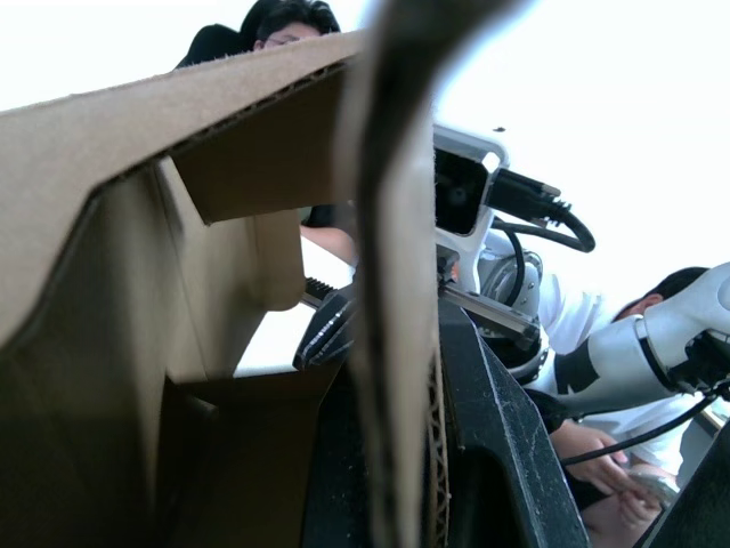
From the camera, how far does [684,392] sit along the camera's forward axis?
0.987 feet

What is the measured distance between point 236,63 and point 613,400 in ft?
1.215

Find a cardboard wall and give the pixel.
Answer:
(392, 285)

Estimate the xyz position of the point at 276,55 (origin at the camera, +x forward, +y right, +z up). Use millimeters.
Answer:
(63, -13, 31)

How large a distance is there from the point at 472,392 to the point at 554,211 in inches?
5.80

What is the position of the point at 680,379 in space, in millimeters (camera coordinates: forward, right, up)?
(299, 216, -73)

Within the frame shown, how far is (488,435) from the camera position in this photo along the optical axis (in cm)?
5.9

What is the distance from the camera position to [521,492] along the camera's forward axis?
0.179 ft

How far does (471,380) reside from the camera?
6.6 centimetres

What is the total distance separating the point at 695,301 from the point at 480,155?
0.222 m

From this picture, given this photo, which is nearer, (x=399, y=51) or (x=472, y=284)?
(x=399, y=51)

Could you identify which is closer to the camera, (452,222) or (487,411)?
(487,411)

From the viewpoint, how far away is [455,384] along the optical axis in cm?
6.5

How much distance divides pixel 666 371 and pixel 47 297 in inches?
14.29

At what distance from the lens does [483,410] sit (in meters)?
0.062

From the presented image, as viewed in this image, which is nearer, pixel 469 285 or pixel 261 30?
pixel 469 285

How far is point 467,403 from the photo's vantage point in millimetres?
63

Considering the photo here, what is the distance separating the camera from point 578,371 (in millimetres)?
356
